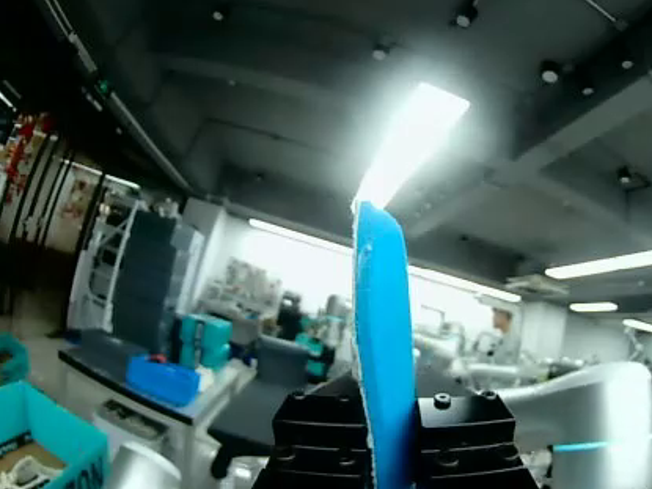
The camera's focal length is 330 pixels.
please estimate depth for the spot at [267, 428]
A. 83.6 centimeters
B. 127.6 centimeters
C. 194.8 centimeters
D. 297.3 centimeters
B
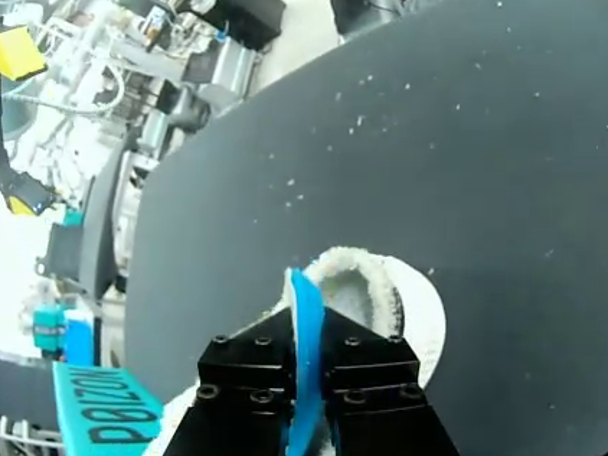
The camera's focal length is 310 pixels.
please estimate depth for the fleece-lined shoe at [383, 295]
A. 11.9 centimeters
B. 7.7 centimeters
A
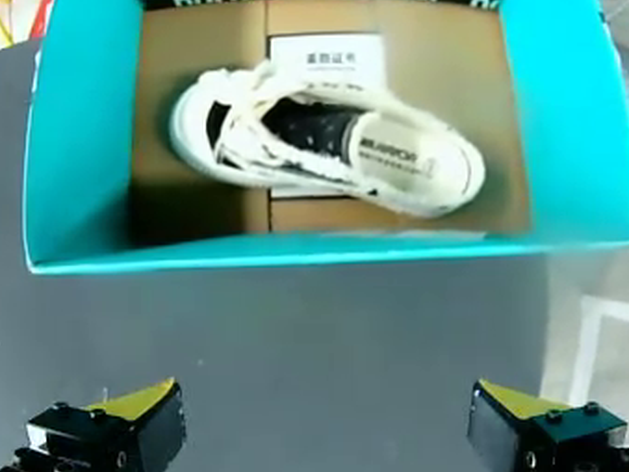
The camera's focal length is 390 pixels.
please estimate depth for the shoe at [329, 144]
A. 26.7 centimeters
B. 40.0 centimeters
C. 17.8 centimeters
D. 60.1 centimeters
A
